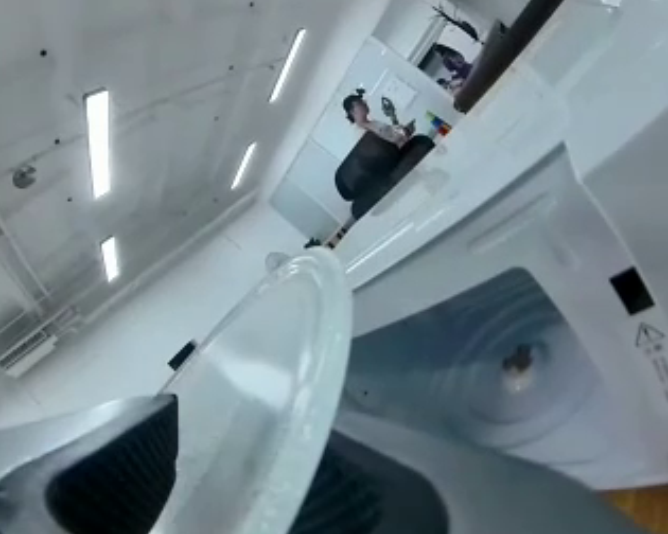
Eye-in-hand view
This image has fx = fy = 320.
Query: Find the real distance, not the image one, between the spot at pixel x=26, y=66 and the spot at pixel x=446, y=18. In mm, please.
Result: 4422 mm
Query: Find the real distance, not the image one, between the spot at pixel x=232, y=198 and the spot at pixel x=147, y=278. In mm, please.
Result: 2255 mm
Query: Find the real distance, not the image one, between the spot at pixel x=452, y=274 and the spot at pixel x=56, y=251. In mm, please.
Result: 3881 mm
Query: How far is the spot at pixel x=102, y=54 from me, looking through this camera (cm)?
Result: 163.9 cm
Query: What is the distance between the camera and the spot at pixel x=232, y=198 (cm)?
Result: 567.6 cm
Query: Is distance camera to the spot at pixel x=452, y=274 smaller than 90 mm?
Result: no
